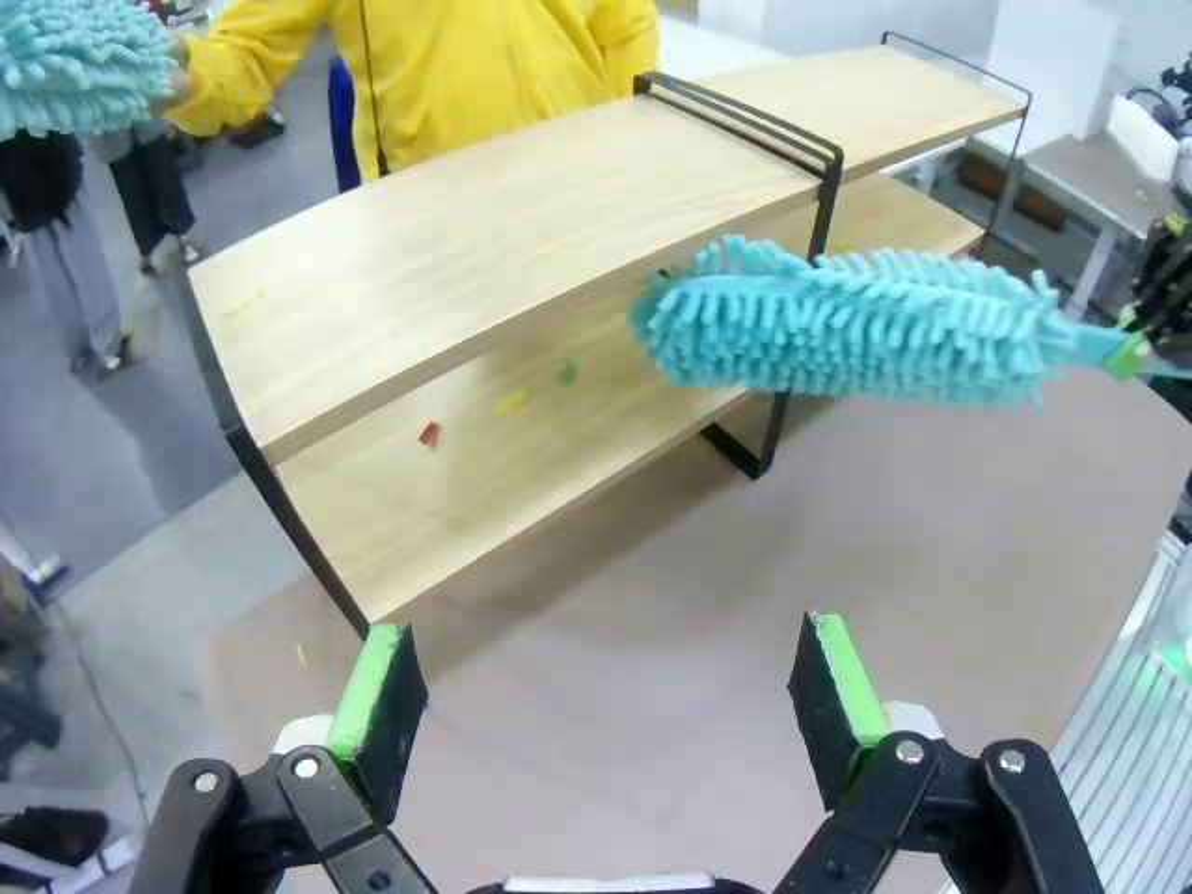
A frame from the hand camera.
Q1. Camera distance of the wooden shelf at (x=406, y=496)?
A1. 49.1 centimetres

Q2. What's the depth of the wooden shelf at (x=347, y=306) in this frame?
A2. 34.1 centimetres

